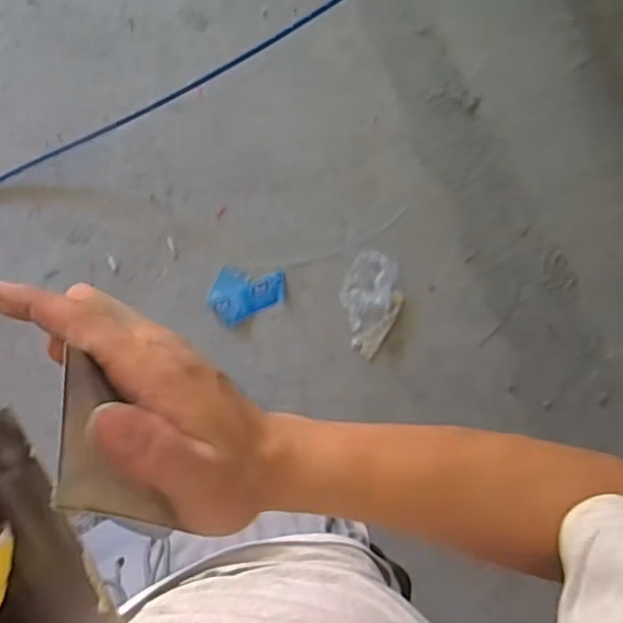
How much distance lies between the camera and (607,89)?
1.408 m

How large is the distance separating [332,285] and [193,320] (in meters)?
0.309

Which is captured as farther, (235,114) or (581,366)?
(581,366)

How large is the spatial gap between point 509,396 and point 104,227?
987 mm

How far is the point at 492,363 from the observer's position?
1.474 metres

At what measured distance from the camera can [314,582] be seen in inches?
18.31

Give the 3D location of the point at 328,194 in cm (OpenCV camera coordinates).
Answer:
(3.7, -25.4, 139.2)

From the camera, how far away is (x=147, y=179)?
1.342 metres

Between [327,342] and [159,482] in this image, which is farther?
[327,342]

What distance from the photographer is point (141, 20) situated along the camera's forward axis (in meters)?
1.328

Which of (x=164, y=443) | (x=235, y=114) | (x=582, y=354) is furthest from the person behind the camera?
(x=582, y=354)

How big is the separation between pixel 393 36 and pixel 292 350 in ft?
2.347

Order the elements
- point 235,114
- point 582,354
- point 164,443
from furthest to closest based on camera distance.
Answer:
1. point 582,354
2. point 235,114
3. point 164,443

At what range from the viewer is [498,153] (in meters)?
1.429

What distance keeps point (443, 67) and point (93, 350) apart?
132.3cm

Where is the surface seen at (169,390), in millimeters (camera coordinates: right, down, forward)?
(-60, 33, 269)

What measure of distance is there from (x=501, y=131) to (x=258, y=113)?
539 millimetres

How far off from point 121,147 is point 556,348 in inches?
41.67

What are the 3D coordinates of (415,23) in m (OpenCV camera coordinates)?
(0.224, -0.620, 1.378)

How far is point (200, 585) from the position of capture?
18.14 inches

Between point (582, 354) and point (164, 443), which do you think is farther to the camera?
point (582, 354)

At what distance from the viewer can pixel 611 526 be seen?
313mm

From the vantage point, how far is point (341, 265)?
54.17 inches
